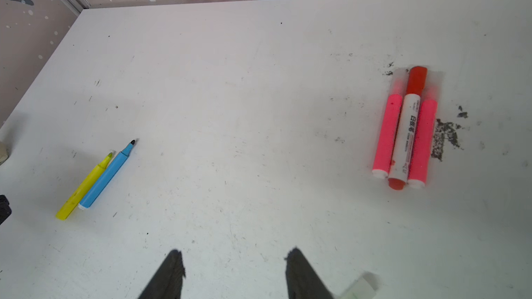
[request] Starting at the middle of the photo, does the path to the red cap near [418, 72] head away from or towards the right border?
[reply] towards
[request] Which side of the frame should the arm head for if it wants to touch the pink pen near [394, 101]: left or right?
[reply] right
